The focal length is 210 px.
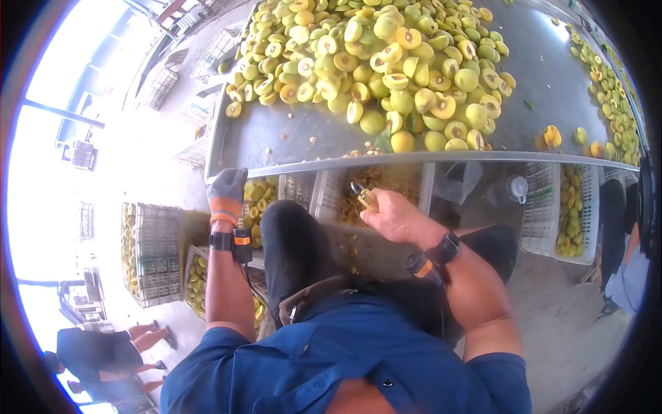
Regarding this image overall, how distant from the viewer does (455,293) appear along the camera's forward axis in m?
0.293

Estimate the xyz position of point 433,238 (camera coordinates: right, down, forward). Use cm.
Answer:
(16.1, 5.3, 31.0)

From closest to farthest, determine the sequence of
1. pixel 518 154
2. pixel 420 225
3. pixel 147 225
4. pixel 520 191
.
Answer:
1. pixel 420 225
2. pixel 518 154
3. pixel 520 191
4. pixel 147 225

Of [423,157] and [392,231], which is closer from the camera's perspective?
[392,231]

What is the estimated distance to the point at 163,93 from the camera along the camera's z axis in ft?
5.580

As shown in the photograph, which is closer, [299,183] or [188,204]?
[299,183]

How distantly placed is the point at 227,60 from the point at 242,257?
0.917 meters

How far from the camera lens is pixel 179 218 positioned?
844mm

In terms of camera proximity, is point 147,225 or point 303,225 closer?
point 303,225

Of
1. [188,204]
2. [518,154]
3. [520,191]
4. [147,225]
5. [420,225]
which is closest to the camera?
[420,225]

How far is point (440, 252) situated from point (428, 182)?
0.376m

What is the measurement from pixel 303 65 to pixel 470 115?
47.2cm

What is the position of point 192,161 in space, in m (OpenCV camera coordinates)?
(-0.896, -0.284, 1.137)

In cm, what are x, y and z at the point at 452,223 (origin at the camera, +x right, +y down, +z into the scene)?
(44.7, 6.7, 69.7)

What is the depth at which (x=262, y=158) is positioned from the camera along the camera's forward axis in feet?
1.972

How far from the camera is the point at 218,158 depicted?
25.83 inches

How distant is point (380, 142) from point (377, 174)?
402 millimetres

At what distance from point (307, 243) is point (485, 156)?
467 mm

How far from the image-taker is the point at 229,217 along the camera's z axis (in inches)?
15.30

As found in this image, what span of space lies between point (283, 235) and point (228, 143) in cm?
40.8

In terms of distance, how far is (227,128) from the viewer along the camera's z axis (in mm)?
660

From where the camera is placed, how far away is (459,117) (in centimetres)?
41.1

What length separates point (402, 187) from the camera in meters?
0.824
